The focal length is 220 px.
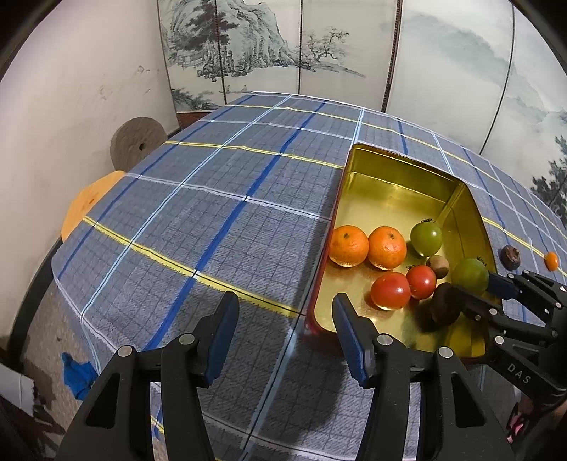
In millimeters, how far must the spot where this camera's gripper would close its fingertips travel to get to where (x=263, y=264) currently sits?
72

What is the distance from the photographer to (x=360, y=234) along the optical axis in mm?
180

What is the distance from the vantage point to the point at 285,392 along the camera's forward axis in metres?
0.131

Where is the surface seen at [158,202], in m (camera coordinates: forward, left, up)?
(0.254, 0.168, 0.050)

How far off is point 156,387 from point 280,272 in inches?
5.97

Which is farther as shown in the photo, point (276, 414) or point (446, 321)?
point (446, 321)

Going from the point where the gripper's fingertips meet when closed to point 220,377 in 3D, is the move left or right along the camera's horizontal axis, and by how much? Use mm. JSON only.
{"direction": "left", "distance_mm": 47}

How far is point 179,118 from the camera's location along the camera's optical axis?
54.75 inches

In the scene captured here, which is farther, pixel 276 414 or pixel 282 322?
pixel 282 322

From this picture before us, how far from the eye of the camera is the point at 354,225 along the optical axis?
22.7 centimetres

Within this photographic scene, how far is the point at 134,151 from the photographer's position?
112.9 cm

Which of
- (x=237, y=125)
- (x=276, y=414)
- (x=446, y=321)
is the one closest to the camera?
(x=276, y=414)

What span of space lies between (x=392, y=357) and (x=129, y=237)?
27.9cm

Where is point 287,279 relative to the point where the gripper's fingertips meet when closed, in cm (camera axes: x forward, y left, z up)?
(5.9, -0.3, -0.1)

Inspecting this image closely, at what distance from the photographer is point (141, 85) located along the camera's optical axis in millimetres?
987

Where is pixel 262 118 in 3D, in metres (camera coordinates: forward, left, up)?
(0.410, 0.044, 0.256)

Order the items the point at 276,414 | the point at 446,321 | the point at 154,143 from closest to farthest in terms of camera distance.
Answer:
1. the point at 276,414
2. the point at 446,321
3. the point at 154,143

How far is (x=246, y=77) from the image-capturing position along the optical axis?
3.269 ft

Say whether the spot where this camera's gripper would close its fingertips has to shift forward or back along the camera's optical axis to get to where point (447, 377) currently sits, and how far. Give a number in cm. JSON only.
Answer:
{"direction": "back", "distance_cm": 8.3}

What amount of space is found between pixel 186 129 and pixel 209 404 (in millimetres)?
482

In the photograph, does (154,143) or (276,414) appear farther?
(154,143)

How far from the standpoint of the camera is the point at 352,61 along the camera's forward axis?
0.667 meters

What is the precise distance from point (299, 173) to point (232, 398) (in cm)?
26.6

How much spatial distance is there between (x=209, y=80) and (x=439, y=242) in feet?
4.908

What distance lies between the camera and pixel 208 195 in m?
0.258

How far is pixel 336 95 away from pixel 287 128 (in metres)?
0.697

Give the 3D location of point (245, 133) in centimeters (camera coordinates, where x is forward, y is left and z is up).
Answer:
(36.4, 7.0, 19.5)
